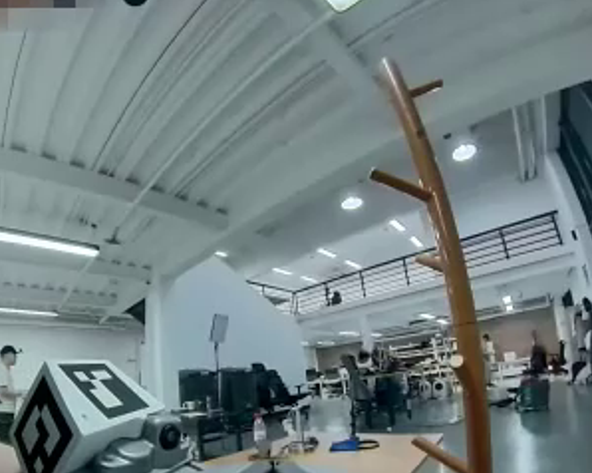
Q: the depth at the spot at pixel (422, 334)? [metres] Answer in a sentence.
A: The spot at pixel (422, 334) sits 6.50 metres from the camera.
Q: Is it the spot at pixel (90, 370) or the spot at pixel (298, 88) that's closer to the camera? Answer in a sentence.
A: Of the spot at pixel (90, 370) and the spot at pixel (298, 88), the shallower in depth is the spot at pixel (90, 370).
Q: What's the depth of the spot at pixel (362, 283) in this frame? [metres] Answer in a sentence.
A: From the viewpoint of this photo, the spot at pixel (362, 283) is 7.41 metres away.
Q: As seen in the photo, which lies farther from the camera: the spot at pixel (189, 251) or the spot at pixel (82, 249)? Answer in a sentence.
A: Of the spot at pixel (189, 251) and the spot at pixel (82, 249), the one sitting further away is the spot at pixel (189, 251).
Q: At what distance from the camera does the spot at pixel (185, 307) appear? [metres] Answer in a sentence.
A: The spot at pixel (185, 307) lies at roughly 4.50 metres from the camera.
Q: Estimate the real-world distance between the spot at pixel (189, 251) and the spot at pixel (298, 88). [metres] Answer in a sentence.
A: Measured point to point, the spot at pixel (189, 251) and the spot at pixel (298, 88) are 2.42 metres apart.
